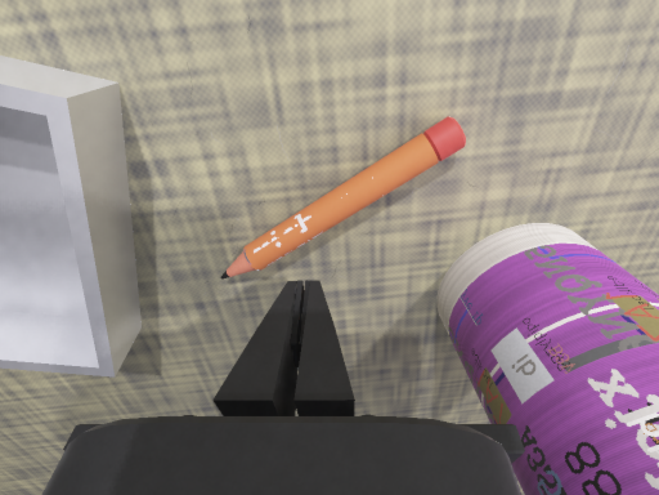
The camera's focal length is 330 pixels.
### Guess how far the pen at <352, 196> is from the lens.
Somewhere near 10.8 centimeters.

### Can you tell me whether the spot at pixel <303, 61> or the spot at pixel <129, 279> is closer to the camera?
The closer one is the spot at pixel <303, 61>.

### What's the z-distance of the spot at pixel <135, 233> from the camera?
About 12.1 centimeters.

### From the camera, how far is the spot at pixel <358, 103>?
About 10.2 centimeters from the camera.

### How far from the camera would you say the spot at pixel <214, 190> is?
11.4 centimeters or so.

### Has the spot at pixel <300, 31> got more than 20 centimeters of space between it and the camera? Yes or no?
No.

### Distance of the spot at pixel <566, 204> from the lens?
About 12.7 centimeters.

